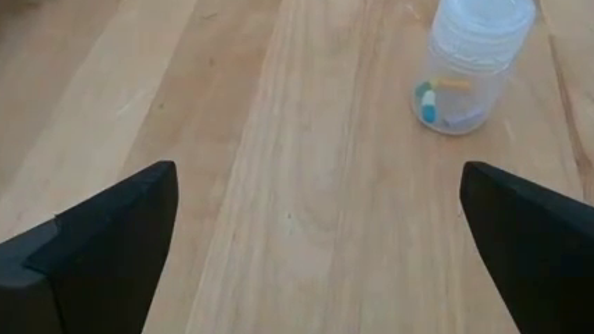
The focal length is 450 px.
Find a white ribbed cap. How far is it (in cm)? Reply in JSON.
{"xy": [486, 13], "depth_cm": 15.5}
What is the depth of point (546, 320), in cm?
7.8
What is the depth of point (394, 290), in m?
0.157
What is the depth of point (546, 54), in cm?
21.9
